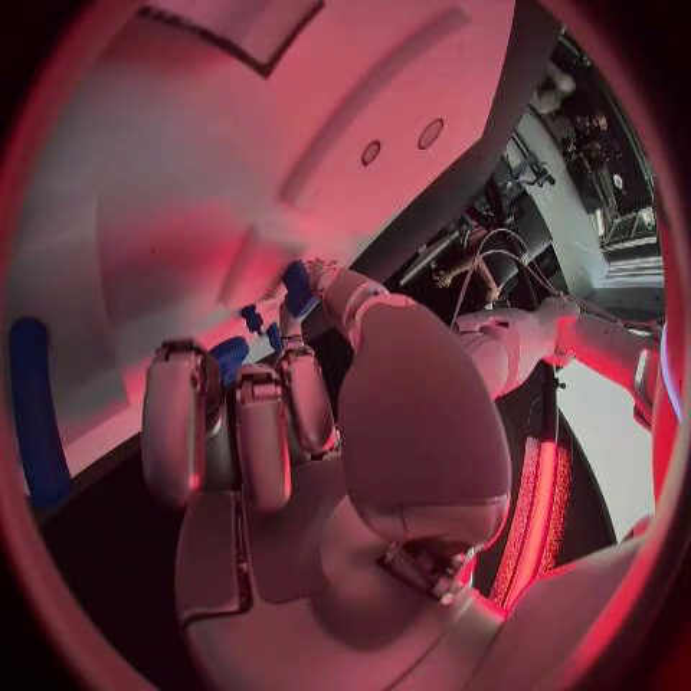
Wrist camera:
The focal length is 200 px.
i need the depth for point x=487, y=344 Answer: About 19.5 cm.
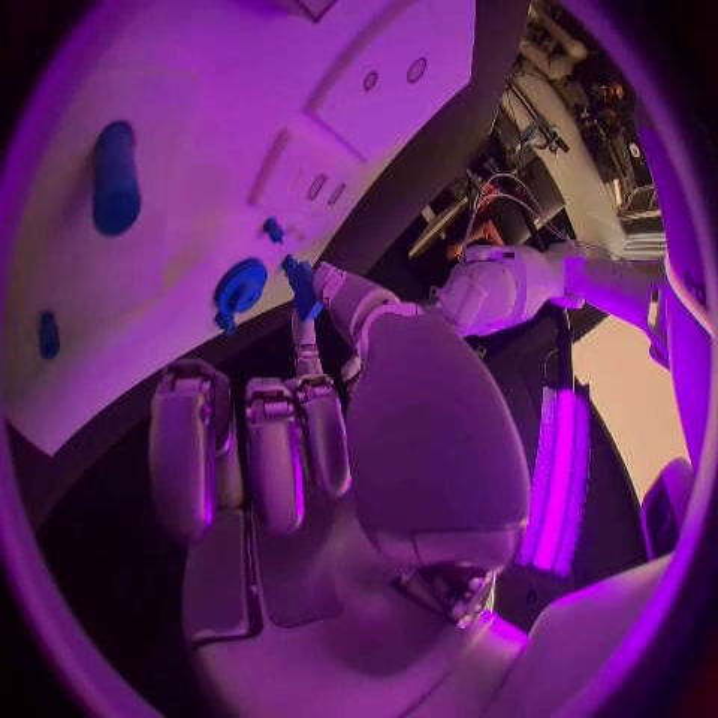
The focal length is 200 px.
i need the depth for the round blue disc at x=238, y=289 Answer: About 17.7 cm.
